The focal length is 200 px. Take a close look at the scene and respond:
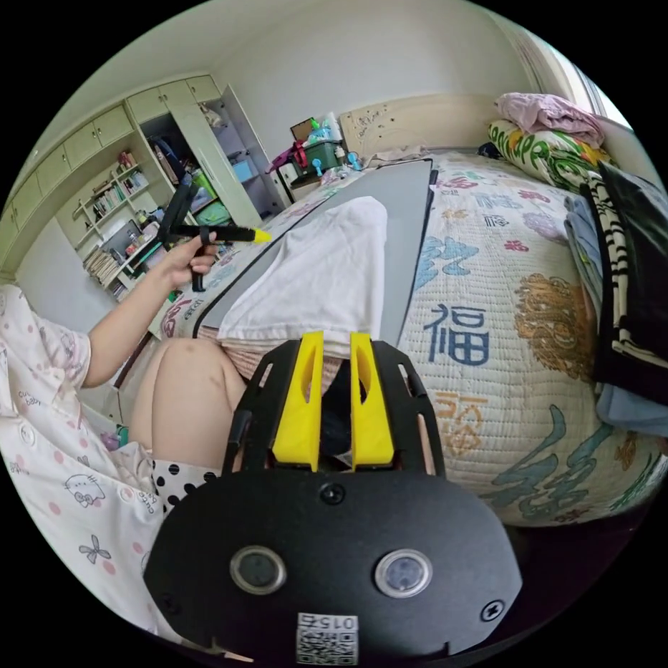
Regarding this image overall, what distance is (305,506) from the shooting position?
0.131 feet

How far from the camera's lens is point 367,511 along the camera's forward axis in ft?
0.13

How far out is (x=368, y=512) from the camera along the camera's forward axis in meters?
0.04

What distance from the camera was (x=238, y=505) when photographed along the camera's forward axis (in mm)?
38

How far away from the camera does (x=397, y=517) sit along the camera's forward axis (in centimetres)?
3.6

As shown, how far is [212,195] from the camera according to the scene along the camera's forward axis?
2625mm

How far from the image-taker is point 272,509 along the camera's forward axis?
0.127 ft

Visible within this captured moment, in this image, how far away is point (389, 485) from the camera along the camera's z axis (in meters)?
0.04

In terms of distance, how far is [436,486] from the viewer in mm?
42
